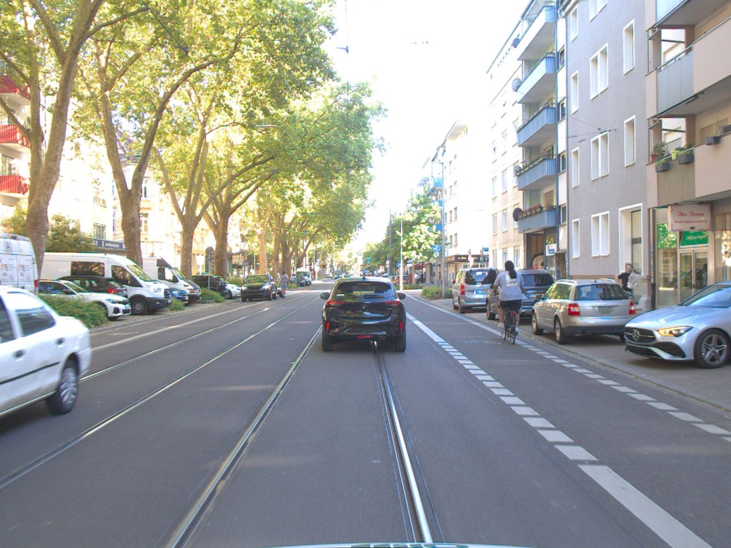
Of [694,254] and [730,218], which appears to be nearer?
[730,218]

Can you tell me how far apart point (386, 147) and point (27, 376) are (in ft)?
171

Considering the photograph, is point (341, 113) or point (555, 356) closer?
point (555, 356)

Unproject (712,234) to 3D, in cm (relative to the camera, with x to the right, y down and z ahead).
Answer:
(1082, -116, 2293)

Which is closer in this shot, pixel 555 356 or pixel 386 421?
pixel 386 421

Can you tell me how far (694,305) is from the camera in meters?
13.3

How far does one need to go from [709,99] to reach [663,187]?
282cm

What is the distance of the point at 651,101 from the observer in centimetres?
2380

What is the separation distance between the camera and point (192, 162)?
4899cm

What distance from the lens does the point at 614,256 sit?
31118mm

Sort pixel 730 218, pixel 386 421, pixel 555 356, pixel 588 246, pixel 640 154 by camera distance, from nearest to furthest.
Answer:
pixel 386 421 < pixel 555 356 < pixel 730 218 < pixel 640 154 < pixel 588 246

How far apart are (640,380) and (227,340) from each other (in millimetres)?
9404

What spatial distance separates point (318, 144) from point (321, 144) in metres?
0.20

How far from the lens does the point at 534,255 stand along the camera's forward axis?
47712 mm

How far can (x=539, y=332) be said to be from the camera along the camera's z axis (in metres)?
19.9

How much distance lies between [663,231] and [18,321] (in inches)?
944

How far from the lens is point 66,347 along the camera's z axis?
319 inches

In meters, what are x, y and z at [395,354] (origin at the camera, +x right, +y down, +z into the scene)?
(0.58, 1.49, 14.36)

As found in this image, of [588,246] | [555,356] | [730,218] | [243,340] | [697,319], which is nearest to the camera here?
[697,319]

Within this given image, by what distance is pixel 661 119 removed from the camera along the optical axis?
2383cm

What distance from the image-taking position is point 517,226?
51.2 metres

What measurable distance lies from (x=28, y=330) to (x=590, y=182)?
3059 centimetres

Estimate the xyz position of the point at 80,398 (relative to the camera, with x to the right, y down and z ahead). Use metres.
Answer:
(-3.32, 1.38, 8.62)
